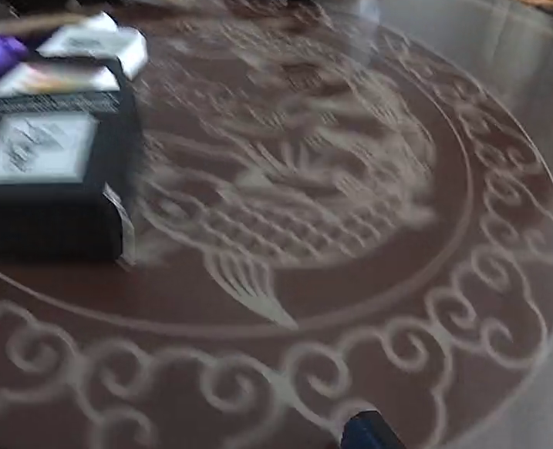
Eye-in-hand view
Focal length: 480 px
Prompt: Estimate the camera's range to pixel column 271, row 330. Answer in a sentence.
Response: Pixel column 271, row 330 has a depth from the camera of 13.8cm.

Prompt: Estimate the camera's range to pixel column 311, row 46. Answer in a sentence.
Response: Pixel column 311, row 46 has a depth from the camera of 26.6cm.

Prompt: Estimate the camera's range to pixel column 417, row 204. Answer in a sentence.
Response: Pixel column 417, row 204 has a depth from the camera of 18.5cm.

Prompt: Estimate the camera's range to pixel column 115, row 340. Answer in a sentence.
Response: Pixel column 115, row 340 has a depth from the camera of 12.7cm.

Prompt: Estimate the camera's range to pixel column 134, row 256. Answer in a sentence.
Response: Pixel column 134, row 256 has a depth from the camera of 14.8cm.

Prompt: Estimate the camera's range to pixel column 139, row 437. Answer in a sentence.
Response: Pixel column 139, row 437 has a depth from the camera of 11.0cm.

